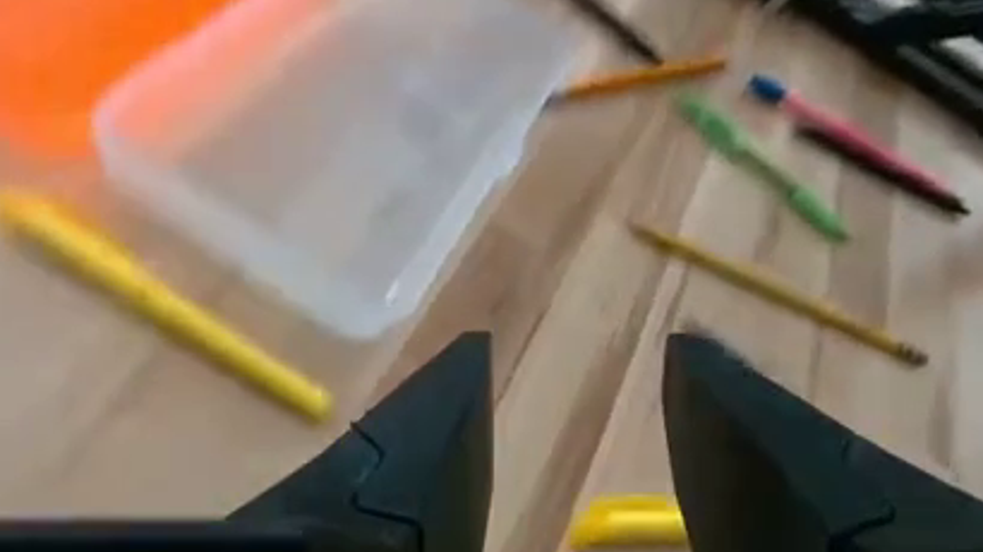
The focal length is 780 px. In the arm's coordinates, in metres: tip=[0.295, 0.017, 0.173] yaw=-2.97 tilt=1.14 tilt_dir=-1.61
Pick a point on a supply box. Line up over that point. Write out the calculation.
Supply box: pixel (346, 138)
Spot straight below the gripper: below the picture
Offset right in the picture ≈ -0.026 m
Offset up in the picture ≈ 0.219 m
Picture right, in the arm's axes = (cos(yaw), sin(yaw)) = (cos(-2.97), sin(-2.97)) = (-0.985, -0.171)
Picture up, in the arm's axes = (-sin(yaw), cos(yaw)) = (0.171, -0.985)
Move = offset right × picture right + offset up × picture up = -0.026 × (-0.985, -0.171) + 0.219 × (0.171, -0.985) = (0.063, -0.211) m
Target = tip + move = (0.295, 0.017) + (0.063, -0.211) = (0.358, -0.194) m
Distance to move = √(0.063² + (-0.211)²) = 0.220 m
Already lined up (within 0.02 m)? 0.220 ≥ 0.02, so no
